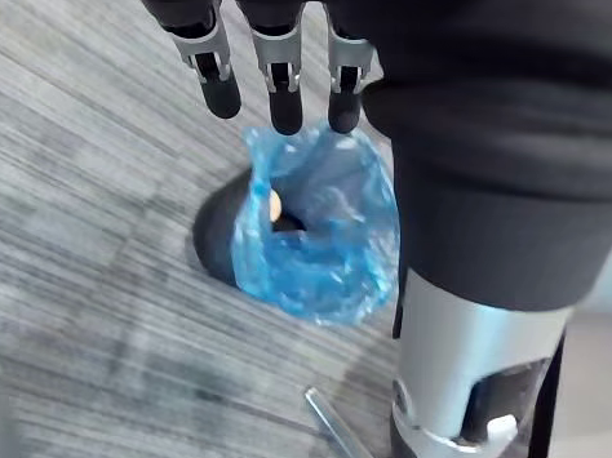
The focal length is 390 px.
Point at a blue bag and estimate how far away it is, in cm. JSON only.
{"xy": [326, 194], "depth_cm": 60.9}
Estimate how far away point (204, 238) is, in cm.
59.4
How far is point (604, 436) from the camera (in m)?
0.949
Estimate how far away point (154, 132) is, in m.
0.590
